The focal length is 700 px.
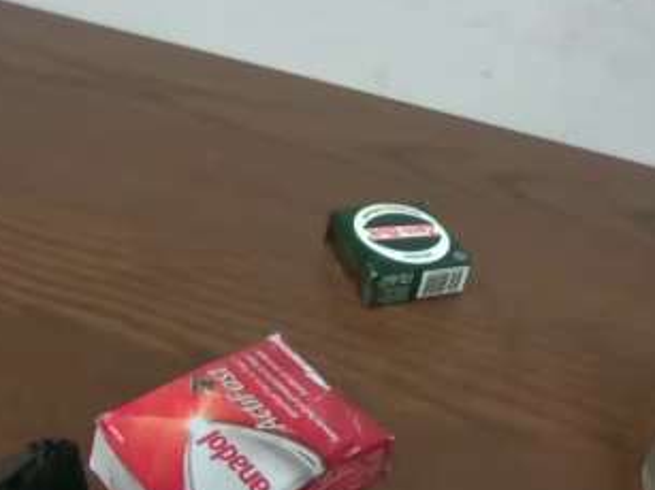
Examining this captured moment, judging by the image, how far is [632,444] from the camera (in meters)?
0.33

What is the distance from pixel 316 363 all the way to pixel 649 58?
1.310ft

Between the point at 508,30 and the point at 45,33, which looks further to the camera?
the point at 45,33

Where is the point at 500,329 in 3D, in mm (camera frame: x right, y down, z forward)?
(97, 47, 380)

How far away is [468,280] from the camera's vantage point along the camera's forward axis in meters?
0.41

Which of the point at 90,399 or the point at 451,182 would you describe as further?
the point at 451,182

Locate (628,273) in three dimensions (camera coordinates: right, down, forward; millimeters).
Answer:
(201, 19, 446)

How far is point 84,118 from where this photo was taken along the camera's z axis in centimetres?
49.5

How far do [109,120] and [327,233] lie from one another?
7.61 inches

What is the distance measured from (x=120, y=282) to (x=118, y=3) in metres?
0.35

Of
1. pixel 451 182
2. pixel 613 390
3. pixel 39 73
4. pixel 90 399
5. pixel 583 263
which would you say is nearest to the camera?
pixel 90 399

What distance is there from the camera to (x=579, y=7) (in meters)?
0.53

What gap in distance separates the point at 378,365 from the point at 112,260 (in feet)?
0.49

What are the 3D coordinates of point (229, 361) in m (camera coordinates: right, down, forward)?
(-0.038, 0.046, 0.284)

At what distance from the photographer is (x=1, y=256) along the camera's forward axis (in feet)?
1.20

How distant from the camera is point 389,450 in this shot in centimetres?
27.6

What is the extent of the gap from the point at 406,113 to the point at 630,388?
0.32m

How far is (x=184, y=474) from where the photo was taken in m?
0.24

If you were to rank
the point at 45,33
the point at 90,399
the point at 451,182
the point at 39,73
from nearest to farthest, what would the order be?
the point at 90,399
the point at 451,182
the point at 39,73
the point at 45,33

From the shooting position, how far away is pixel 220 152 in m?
0.49

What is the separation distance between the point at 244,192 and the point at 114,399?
0.593 feet

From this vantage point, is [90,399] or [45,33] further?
[45,33]

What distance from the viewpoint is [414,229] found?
395 millimetres
